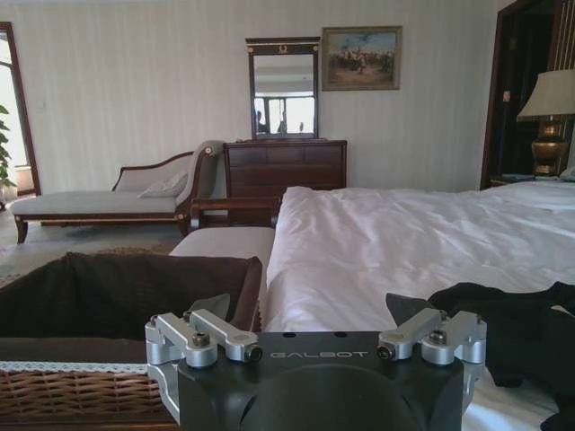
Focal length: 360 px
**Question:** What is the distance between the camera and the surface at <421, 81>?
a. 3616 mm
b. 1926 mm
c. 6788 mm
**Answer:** a. 3616 mm

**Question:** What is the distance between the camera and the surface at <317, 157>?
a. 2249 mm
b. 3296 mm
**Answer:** b. 3296 mm

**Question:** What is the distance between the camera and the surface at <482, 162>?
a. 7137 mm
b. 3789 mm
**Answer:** b. 3789 mm

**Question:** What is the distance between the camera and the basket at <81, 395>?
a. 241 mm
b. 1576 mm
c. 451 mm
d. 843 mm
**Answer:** c. 451 mm

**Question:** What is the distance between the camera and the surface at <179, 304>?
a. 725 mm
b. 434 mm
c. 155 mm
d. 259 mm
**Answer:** a. 725 mm

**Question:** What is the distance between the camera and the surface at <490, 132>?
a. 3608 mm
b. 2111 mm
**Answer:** a. 3608 mm

